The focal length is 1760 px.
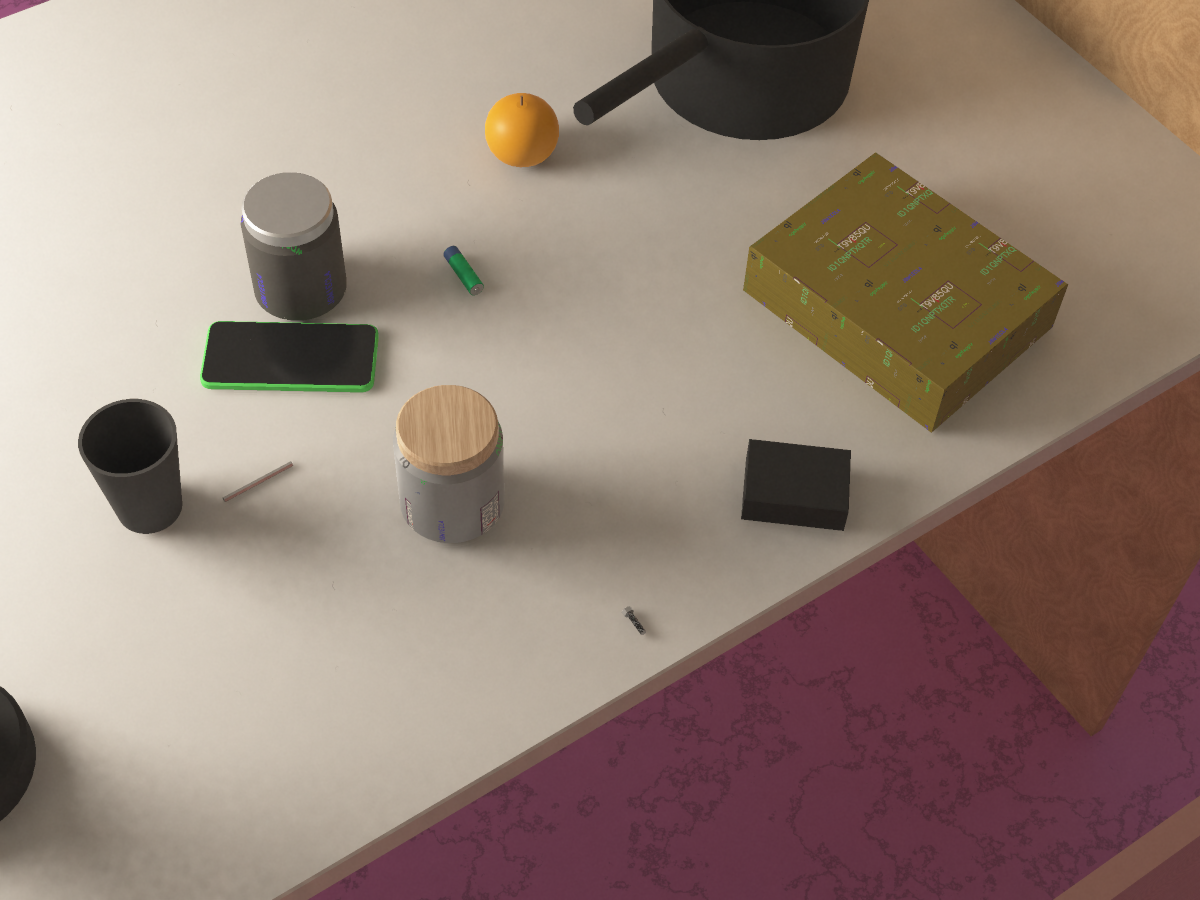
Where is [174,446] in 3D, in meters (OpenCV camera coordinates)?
(-0.317, -0.003, 1.312)

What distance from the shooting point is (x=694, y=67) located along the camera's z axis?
5.253 ft

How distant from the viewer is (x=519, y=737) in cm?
128.1

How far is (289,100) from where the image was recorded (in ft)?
5.448

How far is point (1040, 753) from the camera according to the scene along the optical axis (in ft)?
7.470

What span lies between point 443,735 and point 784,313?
1.583 ft

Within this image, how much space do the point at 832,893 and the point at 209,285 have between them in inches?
44.22

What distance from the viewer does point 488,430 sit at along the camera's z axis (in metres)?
1.310

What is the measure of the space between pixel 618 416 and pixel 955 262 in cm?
31.5

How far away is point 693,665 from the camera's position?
1.341 metres

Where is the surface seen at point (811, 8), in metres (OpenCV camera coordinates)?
(0.208, -0.435, 1.733)

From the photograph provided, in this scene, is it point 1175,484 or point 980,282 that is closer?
point 980,282

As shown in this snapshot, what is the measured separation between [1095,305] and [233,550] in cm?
76.7

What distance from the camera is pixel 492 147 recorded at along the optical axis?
1590 mm

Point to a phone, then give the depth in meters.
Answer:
(290, 356), 1.470 meters

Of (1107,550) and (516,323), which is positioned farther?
(1107,550)

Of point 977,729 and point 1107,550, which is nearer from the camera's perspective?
point 1107,550

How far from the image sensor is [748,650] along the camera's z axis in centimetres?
235.3
